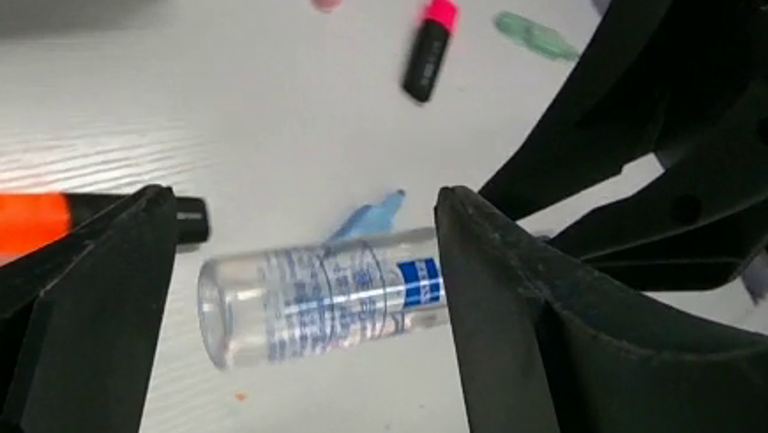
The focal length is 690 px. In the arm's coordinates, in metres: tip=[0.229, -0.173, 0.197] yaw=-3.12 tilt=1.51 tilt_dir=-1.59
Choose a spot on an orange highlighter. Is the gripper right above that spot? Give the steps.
Orange highlighter: at (18, 223)
Spot straight below the gripper: (45, 386)
Gap right in the picture ≈ -0.030 m
Gap up in the picture ≈ 0.058 m
Picture right, in the arm's axes = (cos(yaw), sin(yaw)) = (cos(-3.12), sin(-3.12)) = (-1.000, -0.022)
Picture up, in the arm's axes = (-sin(yaw), cos(yaw)) = (0.022, -1.000)
Move = gap right × picture right + gap up × picture up = -0.030 × (-1.000, -0.022) + 0.058 × (0.022, -1.000) = (0.031, -0.057) m
New position = tip + move = (0.229, -0.173) + (0.031, -0.057) = (0.260, -0.230) m
Length of the move = √(0.031² + (-0.057)²) = 0.065 m
Lined up (within 0.02 m)? 0.065 ≥ 0.02, so no
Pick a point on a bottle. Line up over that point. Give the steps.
Bottle: at (281, 306)
Spot straight below the gripper: (45, 386)
Gap right in the picture ≈ 0.028 m
Gap up in the picture ≈ -0.002 m
Picture right, in the arm's axes = (cos(yaw), sin(yaw)) = (cos(-3.12), sin(-3.12)) = (-1.000, -0.022)
Picture up, in the arm's axes = (-sin(yaw), cos(yaw)) = (0.022, -1.000)
Move = gap right × picture right + gap up × picture up = 0.028 × (-1.000, -0.022) + (-0.002) × (0.022, -1.000) = (-0.028, 0.001) m
New position = tip + move = (0.229, -0.173) + (-0.028, 0.001) = (0.201, -0.172) m
Length of the move = √((-0.028)² + 0.001²) = 0.028 m
Lined up already (within 0.02 m)? 0.028 ≥ 0.02, so no
